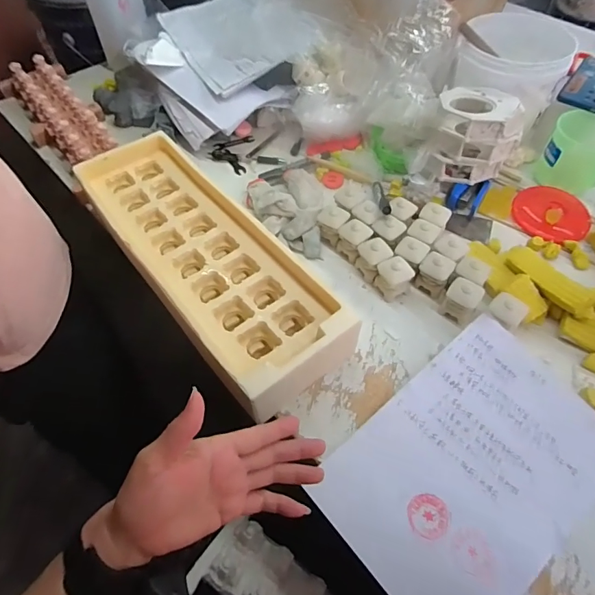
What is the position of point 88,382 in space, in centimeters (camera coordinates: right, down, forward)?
(-38.3, 15.7, 78.6)

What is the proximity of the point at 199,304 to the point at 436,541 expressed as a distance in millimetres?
363

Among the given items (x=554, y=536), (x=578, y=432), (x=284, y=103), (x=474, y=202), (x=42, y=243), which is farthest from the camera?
(x=284, y=103)

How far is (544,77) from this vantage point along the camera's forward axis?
0.677 m

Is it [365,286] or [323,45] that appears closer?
[365,286]

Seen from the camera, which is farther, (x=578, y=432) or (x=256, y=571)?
(x=256, y=571)

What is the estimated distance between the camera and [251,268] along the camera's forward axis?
573 mm

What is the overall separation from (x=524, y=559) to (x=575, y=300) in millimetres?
303

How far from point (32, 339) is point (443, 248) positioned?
0.552 metres

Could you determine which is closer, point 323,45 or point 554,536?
point 554,536

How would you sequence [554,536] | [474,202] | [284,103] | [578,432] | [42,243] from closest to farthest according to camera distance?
1. [554,536]
2. [578,432]
3. [42,243]
4. [474,202]
5. [284,103]

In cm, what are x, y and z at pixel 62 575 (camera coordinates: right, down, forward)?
(-18.3, 21.7, 33.4)

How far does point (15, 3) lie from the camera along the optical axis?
124.7 centimetres

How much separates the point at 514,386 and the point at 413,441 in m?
0.136

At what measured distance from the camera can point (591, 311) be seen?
1.807 feet

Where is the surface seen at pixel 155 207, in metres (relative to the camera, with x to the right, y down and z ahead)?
(-0.209, -0.133, 0.634)

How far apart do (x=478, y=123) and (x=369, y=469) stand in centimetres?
49.7

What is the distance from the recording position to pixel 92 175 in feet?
2.158

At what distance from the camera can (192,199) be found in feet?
2.099

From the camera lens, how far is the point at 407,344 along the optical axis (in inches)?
21.92

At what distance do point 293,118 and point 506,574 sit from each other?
73.8cm

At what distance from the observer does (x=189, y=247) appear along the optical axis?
0.584m

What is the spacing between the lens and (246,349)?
51.3 centimetres
